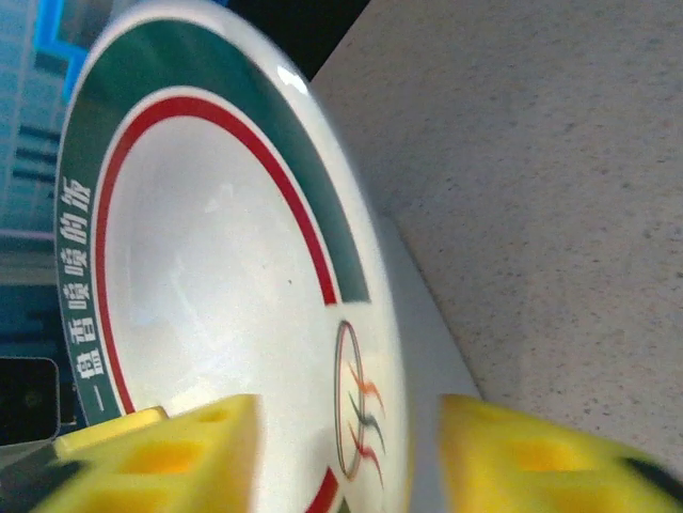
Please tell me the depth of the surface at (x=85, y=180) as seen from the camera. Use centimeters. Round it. 16 cm from the camera.
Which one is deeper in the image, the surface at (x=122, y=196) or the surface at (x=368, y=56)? The surface at (x=368, y=56), by depth.
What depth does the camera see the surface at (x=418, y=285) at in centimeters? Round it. The depth is 39 cm.
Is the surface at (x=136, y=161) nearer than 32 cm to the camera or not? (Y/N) Y.
